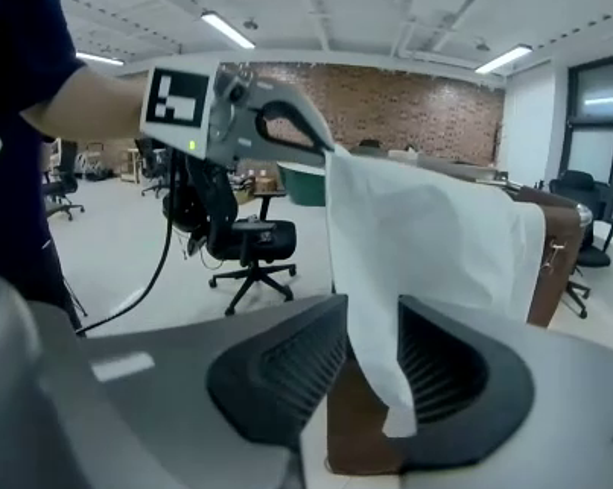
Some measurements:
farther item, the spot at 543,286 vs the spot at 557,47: spot at 557,47
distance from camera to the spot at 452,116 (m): 3.01
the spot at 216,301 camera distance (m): 1.70
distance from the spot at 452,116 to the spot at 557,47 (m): 2.07
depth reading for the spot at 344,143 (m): 3.70
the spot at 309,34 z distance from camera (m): 2.77
